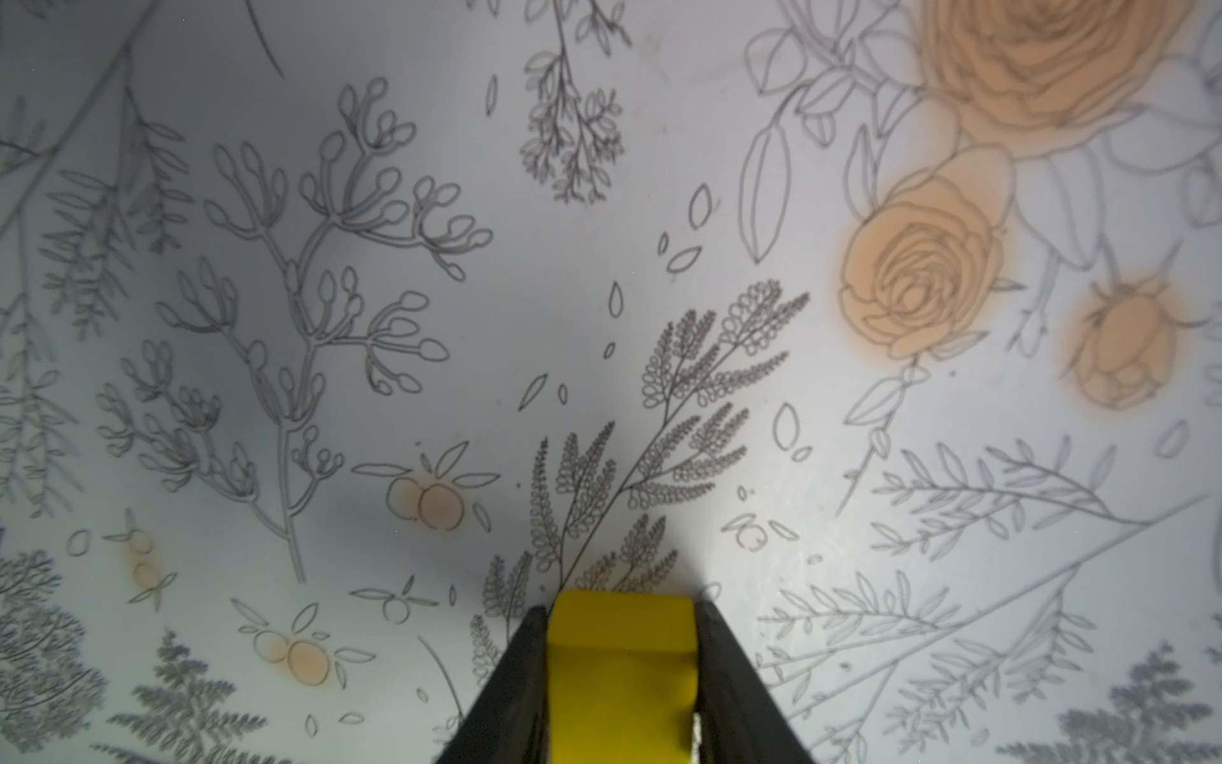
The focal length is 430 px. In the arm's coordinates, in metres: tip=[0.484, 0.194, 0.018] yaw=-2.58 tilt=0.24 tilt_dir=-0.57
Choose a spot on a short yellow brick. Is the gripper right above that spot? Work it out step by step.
Short yellow brick: at (620, 639)
Spot straight below the gripper: (619, 629)
Error right in the image ≈ 0.001 m
Error up in the image ≈ 0.008 m, after correcting for the viewing angle (in raw pixels, the point is below the landing spot)
Image right, in the arm's axes = (cos(yaw), sin(yaw)) = (cos(-2.58), sin(-2.58)) = (-0.846, -0.533)
Image up, in the arm's axes = (-sin(yaw), cos(yaw)) = (0.533, -0.846)
Move = error right * image right + error up * image up = 0.001 * (-0.846, -0.533) + 0.008 * (0.533, -0.846) = (0.003, -0.007) m
Target = tip + move = (0.484, 0.194) + (0.003, -0.007) = (0.487, 0.187) m
Distance to move = sqrt(0.003^2 + (-0.007)^2) = 0.008 m
Lined up (within 0.02 m)? 0.008 < 0.02, so yes
